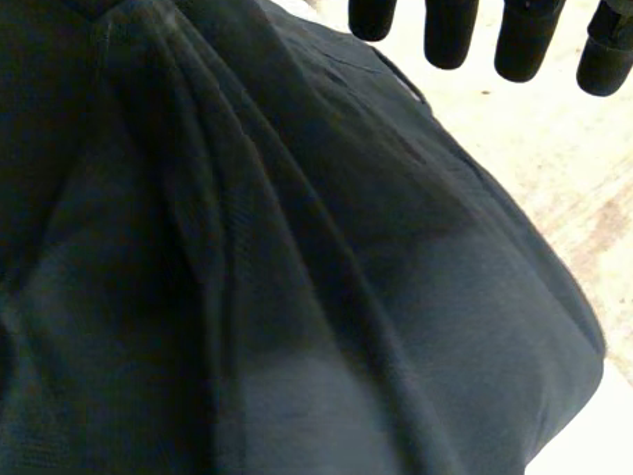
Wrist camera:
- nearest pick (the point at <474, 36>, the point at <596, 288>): the point at <596, 288>
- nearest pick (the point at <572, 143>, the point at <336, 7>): the point at <572, 143>
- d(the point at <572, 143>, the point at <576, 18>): 15.8 cm
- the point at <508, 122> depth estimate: 70.5 cm
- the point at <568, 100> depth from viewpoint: 66.5 cm
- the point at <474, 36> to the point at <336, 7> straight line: 24.9 cm
